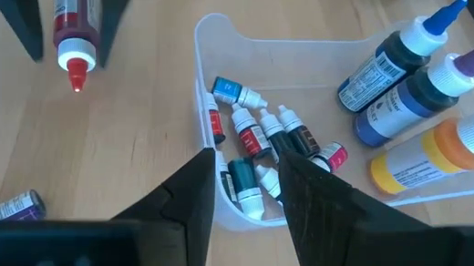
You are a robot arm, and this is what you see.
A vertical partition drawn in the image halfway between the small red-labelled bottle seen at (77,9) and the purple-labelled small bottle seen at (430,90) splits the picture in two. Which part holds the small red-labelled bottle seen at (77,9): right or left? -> left
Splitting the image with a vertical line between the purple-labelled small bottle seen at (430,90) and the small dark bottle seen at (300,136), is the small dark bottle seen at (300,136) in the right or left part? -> left
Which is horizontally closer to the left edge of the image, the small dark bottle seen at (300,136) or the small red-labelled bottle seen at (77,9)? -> the small red-labelled bottle
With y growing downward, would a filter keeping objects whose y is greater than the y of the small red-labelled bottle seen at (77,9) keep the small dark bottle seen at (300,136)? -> yes
